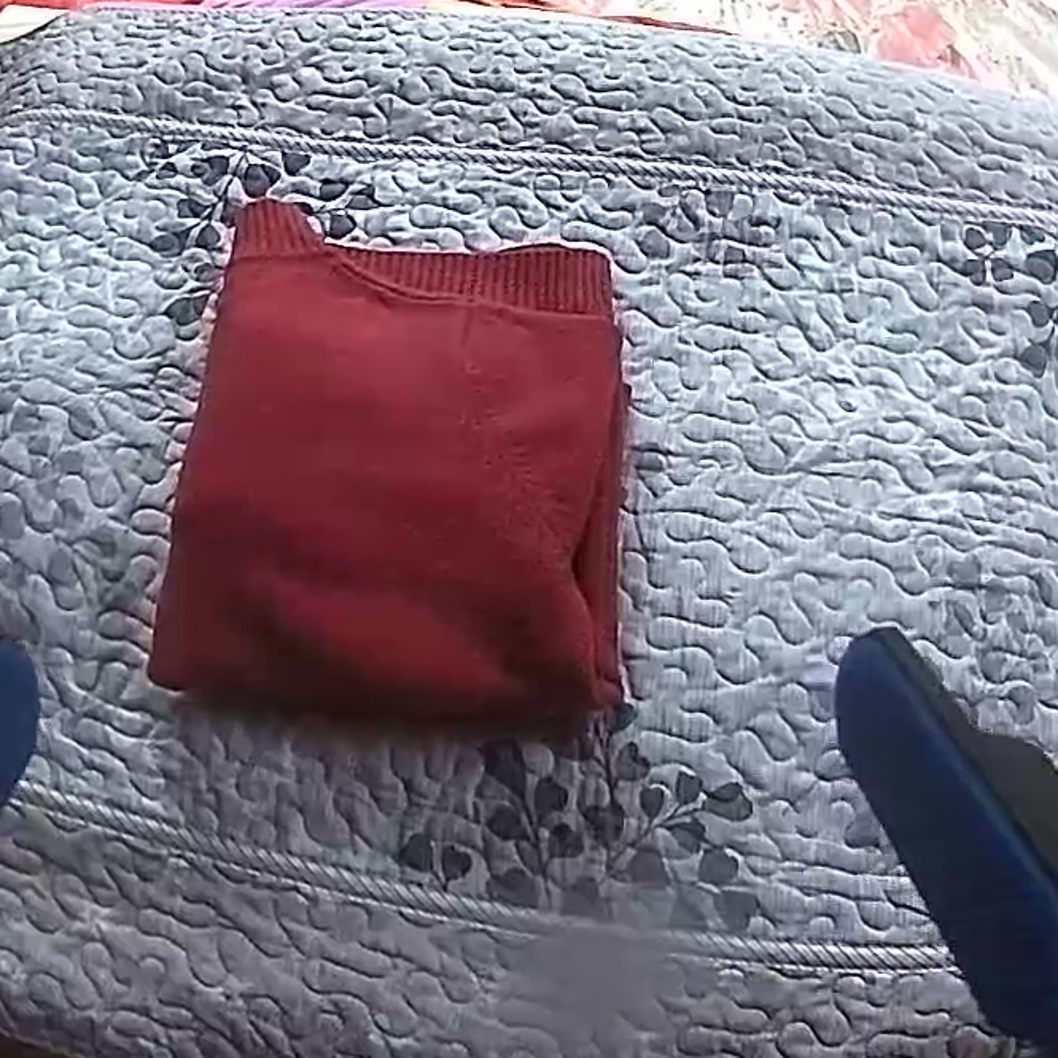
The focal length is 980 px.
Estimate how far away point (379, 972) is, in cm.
44.3
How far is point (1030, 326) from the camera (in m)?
0.565
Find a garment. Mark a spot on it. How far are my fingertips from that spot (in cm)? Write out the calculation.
Where the fingertips would meet: pixel (441, 652), depth ≈ 12.9 cm
Garment: pixel (403, 492), depth ≈ 51.0 cm
Ahead = object depth − fingertip depth = 51.0 − 12.9 = 38.1 cm
Right of the fingertips ≈ -1.7 cm
Down from the fingertips ≈ 2.0 cm
Total distance = √(ahead² + right² + down²) = √(38.1² + (-1.7)² + 2.0²) = 38.2 cm
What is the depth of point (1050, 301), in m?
0.569
